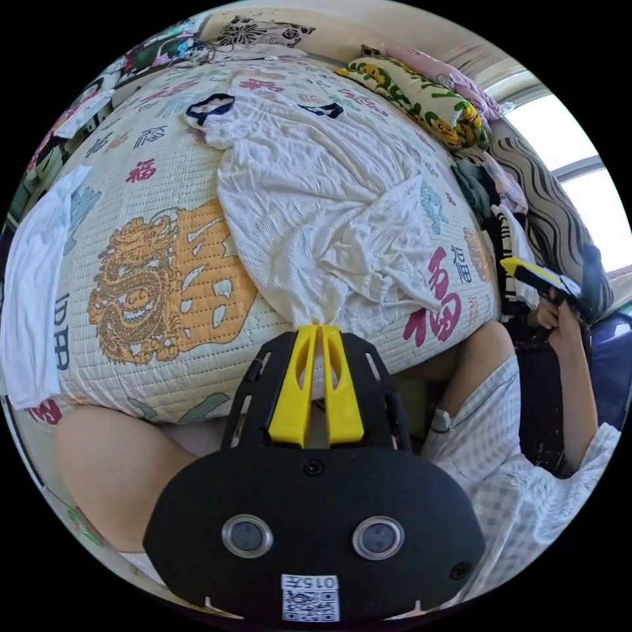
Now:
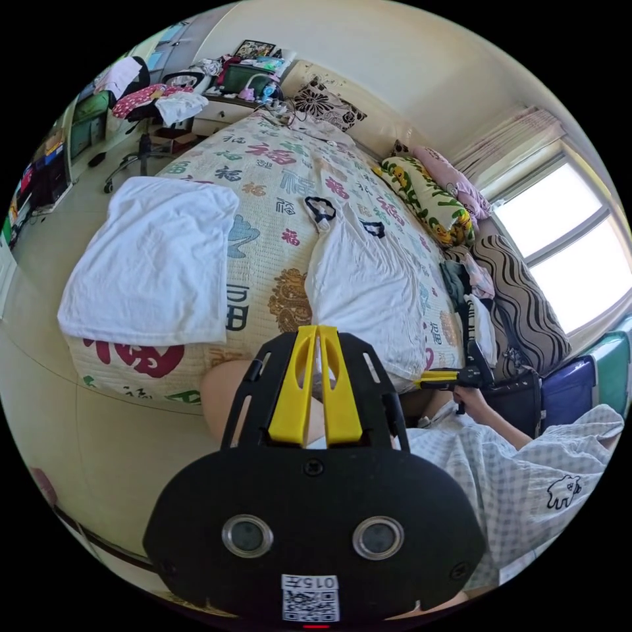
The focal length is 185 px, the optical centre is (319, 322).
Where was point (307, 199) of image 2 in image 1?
[190, 108]
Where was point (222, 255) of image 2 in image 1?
[57, 259]
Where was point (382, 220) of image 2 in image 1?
[343, 105]
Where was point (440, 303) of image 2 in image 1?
[462, 216]
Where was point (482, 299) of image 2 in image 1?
[515, 214]
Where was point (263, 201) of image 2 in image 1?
[120, 149]
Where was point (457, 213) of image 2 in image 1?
[460, 106]
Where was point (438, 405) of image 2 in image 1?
[469, 387]
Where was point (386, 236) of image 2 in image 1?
[350, 115]
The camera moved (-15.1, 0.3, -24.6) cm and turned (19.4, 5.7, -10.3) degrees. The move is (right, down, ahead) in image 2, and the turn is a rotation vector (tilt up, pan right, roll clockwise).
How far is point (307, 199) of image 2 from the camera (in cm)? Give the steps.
In image 1: (190, 108)
Lens distortion: too large to triangulate
Depth: about 48.6 cm
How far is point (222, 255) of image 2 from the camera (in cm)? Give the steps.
In image 1: (57, 259)
Lens distortion: too large to triangulate
Depth: about 30.9 cm
